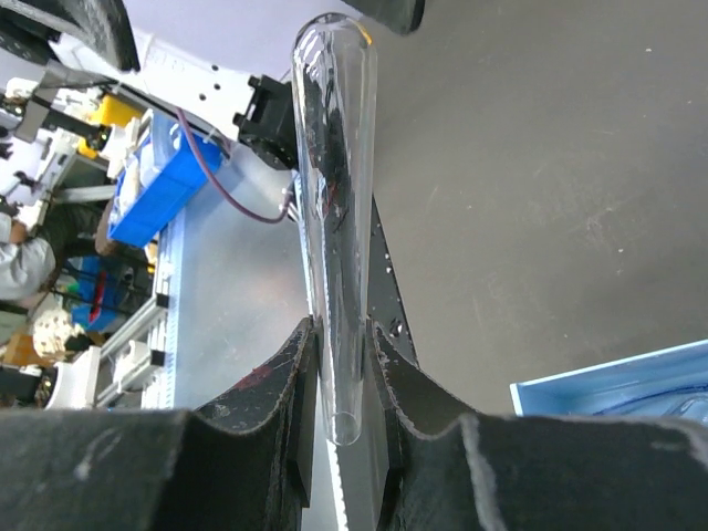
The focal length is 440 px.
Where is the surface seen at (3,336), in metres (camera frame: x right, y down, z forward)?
(-3.478, 0.672, 4.256)

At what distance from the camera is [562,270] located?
1.107 feet

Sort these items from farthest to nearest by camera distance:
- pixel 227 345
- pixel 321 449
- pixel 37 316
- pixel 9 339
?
pixel 9 339, pixel 37 316, pixel 227 345, pixel 321 449

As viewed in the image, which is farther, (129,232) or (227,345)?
(129,232)

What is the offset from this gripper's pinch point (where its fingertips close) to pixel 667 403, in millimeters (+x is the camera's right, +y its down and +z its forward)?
(195, 62, 113)

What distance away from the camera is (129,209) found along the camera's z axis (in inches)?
36.86

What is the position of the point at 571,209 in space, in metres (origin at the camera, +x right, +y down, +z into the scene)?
(0.175, -0.048, 0.347)

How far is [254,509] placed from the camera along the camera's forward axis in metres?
0.05

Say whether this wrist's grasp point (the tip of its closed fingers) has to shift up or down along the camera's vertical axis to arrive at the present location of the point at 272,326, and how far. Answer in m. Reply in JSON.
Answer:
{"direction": "down", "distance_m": 0.057}

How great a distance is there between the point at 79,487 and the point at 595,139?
0.41 meters

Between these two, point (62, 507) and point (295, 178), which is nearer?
point (62, 507)

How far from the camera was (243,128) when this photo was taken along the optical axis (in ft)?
1.54

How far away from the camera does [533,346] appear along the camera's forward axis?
33.5cm

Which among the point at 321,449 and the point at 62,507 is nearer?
the point at 62,507

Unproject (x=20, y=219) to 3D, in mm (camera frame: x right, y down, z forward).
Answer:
(-1951, -291, 2506)

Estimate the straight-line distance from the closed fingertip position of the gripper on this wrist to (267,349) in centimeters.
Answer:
44.5

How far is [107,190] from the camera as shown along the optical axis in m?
2.80

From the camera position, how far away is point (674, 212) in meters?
0.29

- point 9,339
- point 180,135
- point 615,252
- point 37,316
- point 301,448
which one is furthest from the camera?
point 9,339

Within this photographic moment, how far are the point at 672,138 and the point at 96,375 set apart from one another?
1049 millimetres

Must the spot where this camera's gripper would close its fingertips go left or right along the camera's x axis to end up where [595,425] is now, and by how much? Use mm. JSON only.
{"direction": "right", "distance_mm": 23}

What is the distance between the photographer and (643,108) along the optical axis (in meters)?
0.33

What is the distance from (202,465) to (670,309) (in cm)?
32.9

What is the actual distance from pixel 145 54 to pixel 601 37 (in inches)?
17.20

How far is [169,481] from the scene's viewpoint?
0.100 ft

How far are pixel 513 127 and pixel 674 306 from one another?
0.21 metres

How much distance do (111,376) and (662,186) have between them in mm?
1007
